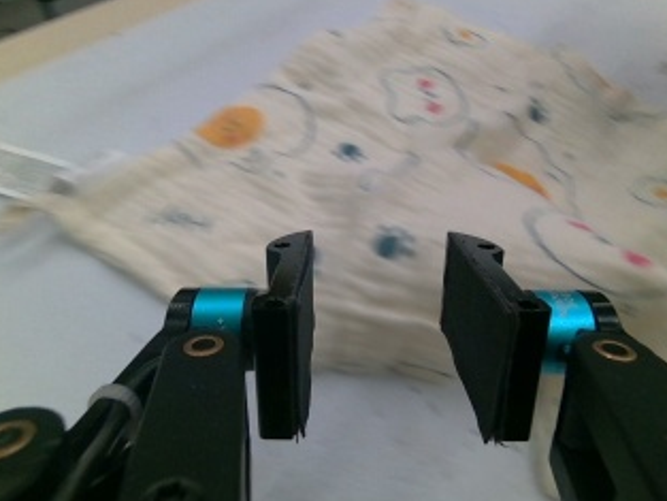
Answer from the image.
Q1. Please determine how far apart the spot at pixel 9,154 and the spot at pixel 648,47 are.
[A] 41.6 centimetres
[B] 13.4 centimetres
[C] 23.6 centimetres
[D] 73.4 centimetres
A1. A

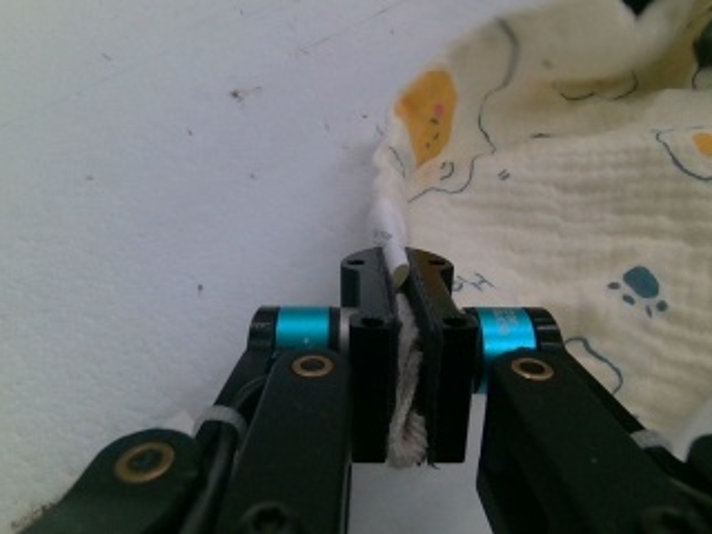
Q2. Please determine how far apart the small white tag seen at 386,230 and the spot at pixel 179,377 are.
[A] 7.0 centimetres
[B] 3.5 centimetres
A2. A

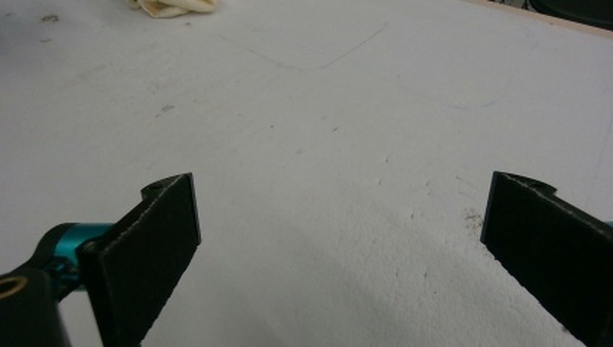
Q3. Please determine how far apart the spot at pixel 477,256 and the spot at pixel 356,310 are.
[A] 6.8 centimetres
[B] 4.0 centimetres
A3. A

